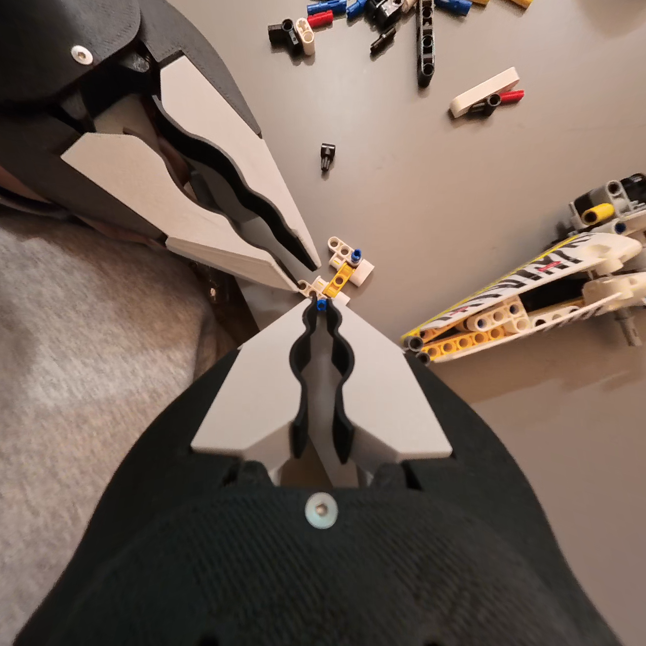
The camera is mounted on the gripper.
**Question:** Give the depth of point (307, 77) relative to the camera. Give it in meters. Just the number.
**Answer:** 0.168

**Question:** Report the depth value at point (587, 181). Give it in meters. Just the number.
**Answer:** 0.160

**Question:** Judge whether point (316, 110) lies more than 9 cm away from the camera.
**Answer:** Yes.

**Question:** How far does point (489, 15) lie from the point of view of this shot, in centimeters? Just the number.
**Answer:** 16.1

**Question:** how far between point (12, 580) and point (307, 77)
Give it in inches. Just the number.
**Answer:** 10.7

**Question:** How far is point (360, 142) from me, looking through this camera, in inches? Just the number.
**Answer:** 6.6

